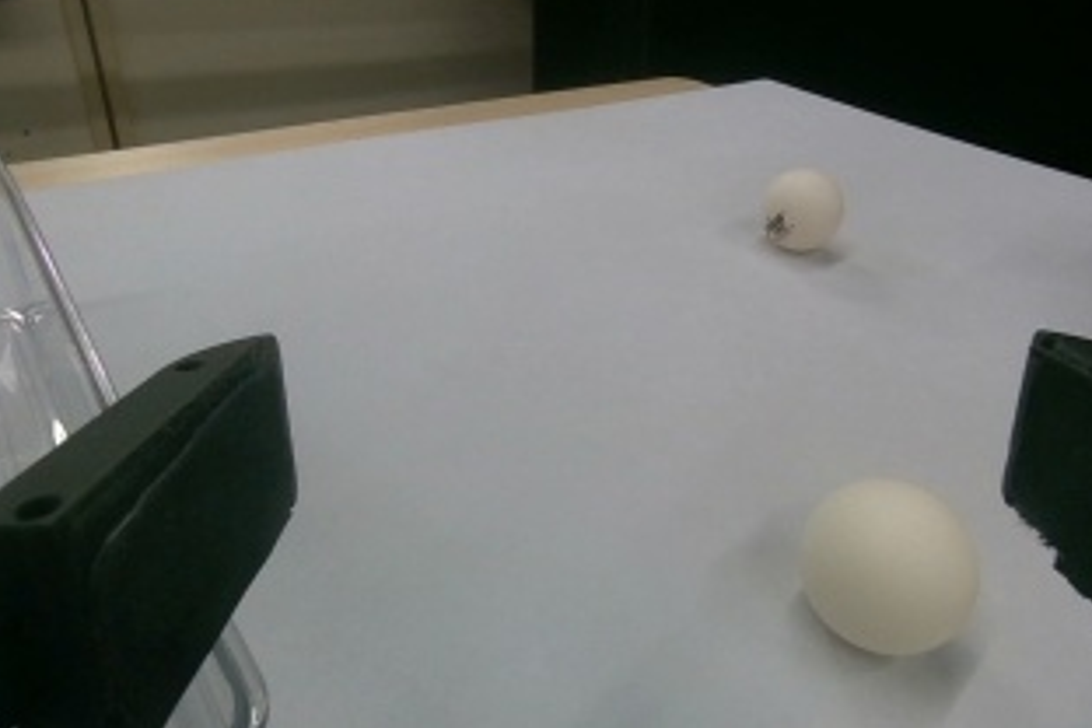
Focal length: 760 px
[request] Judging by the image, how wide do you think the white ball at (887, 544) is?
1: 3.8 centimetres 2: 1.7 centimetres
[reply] 1
